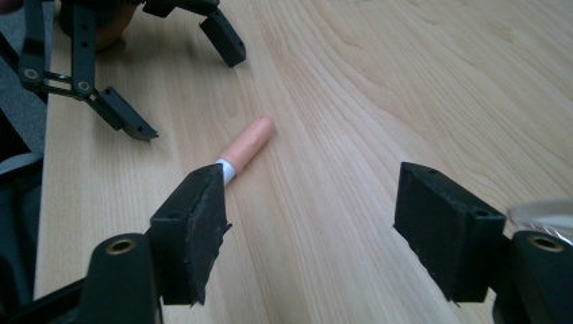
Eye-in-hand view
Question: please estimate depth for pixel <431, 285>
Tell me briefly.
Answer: Around 16.6 centimetres.

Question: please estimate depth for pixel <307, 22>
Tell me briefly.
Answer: Around 28.4 centimetres.

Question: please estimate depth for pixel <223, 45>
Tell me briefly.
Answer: Around 23.1 centimetres.

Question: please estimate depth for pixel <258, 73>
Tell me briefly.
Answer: Around 24.4 centimetres.

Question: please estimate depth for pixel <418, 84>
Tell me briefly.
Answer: Around 25.0 centimetres.

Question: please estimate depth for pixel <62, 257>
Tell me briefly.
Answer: Around 15.9 centimetres.

